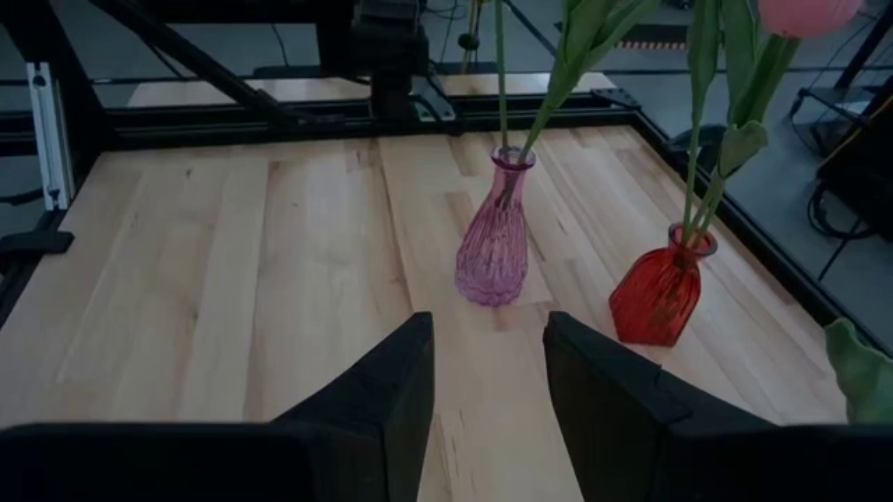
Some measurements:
**If I exchange the positions of the green leaf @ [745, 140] and the purple vase, which way does the purple vase travel in this photo, left or right? Return JSON.**
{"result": "right"}

**Which way should a wrist camera swing, left or right, to re-center its view from the purple vase to the green leaf? Return JSON.**
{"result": "right"}

